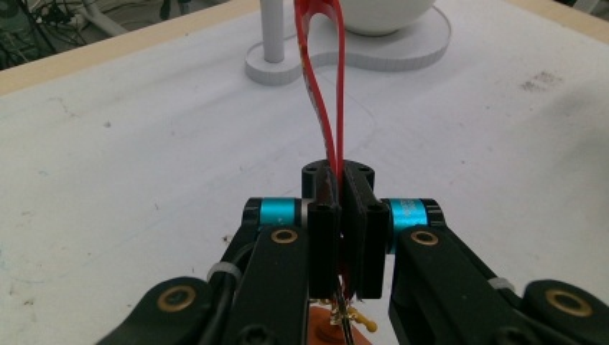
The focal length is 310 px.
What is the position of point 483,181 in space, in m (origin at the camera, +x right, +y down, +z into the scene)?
(0.139, 0.007, 0.242)

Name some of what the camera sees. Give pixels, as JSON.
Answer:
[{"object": "strap", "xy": [321, 86]}, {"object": "charm", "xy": [362, 321]}]

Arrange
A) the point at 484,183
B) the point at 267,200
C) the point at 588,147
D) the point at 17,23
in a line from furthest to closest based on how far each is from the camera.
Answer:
1. the point at 17,23
2. the point at 588,147
3. the point at 484,183
4. the point at 267,200

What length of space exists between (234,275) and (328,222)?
26 mm

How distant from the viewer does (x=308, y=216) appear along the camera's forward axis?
0.08 metres

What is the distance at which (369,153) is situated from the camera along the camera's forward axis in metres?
0.26

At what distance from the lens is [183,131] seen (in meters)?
0.26

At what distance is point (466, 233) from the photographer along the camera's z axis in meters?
0.21

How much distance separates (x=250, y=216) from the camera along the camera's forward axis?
0.09m

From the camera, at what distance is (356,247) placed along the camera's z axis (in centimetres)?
8.4

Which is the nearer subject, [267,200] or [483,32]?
[267,200]

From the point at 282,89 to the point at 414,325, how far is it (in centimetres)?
26.0

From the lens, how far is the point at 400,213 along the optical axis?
0.271 feet

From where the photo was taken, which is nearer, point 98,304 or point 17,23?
point 98,304

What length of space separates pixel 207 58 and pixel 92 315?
251 mm

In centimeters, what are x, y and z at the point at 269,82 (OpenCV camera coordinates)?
(-3.4, -8.7, 30.0)

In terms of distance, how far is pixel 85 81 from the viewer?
0.972ft
